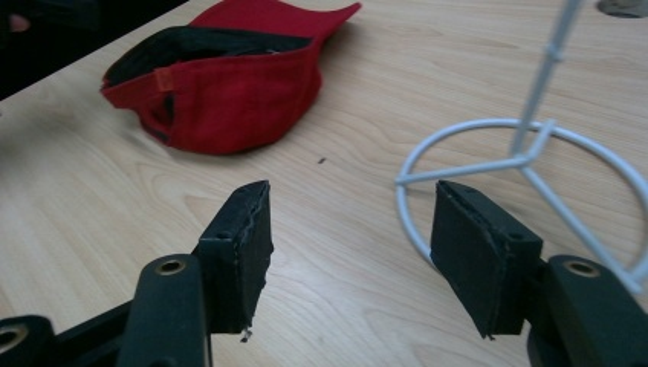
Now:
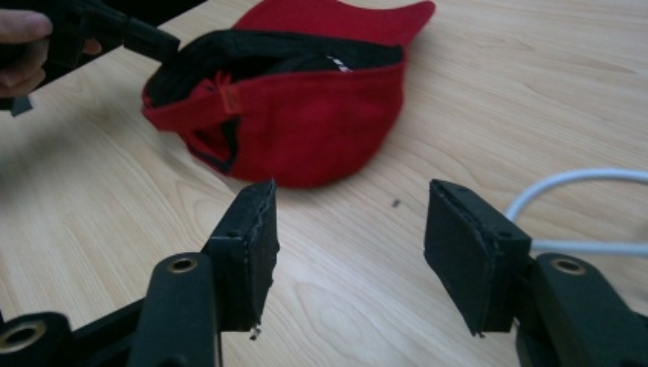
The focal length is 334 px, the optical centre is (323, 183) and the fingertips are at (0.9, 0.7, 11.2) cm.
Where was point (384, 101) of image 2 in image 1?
[291, 79]
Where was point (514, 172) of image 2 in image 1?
[418, 128]
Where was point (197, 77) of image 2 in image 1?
[156, 65]
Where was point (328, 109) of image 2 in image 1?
[245, 87]
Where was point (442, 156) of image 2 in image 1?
[362, 122]
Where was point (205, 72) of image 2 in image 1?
[165, 62]
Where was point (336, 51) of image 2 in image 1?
[278, 45]
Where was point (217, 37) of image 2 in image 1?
[174, 32]
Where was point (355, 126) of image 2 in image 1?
[268, 100]
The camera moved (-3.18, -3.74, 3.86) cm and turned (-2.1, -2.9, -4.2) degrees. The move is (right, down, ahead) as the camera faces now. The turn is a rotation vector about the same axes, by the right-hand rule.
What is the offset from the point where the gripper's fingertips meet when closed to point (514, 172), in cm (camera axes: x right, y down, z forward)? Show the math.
Same point in image 1: (418, 128)
Lens distortion: small
Without the rotation = (418, 128) rotated by (2.1, 2.9, 4.2) degrees = (442, 122)
Disparity in x = 442 − 514 = -72 px
Pixels from centre = 442 − 323 = 119 px
Depth = (focal length × move right − pixels from centre × move ahead) ÷ disparity = (334 × (-3.18) − 119 × 3.86) ÷ (-72) = (-1062.12 − 459.34) ÷ (-72) = -1521.46 ÷ (-72) = 21.1 cm
Right of the camera = (x − centre x) × depth ÷ focal length = (514 − 323) × 21.1 ÷ 334 = 12.1 cm
Down from the camera = (y − centre y) × depth ÷ focal length = (172 − 183) × 21.1 ÷ 334 = -0.7 cm
From the fingertips = (right, down, depth) − fingertips = (12.1, -0.7, 21.1) − (0.9, 0.7, 11.2) = (11.2, -1.4, 9.9) cm
Would the fingertips close on that exact spot? no
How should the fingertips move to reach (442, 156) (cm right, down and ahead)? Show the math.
Same point in image 1: (362, 122)
Lens distortion: small
Without the rotation = (362, 122) rotated by (2.1, 2.9, 4.2) degrees = (384, 112)
Disparity in x = 384 − 442 = -58 px
Pixels from centre = 384 − 323 = 61 px
Depth = (focal length × move right − pixels from centre × move ahead) ÷ disparity = (334 × (-3.18) − 61 × 3.86) ÷ (-58) = (-1062.12 − 235.46) ÷ (-58) = -1297.58 ÷ (-58) = 22.4 cm
Right of the camera = (x − centre x) × depth ÷ focal length = (442 − 323) × 22.4 ÷ 334 = 8.0 cm
Down from the camera = (y − centre y) × depth ÷ focal length = (156 − 183) × 22.4 ÷ 334 = -1.8 cm
From the fingertips = (right, down, depth) − fingertips = (8.0, -1.8, 22.4) − (0.9, 0.7, 11.2) = (7.1, -2.5, 11.2) cm
Would the fingertips close on that exact spot? no
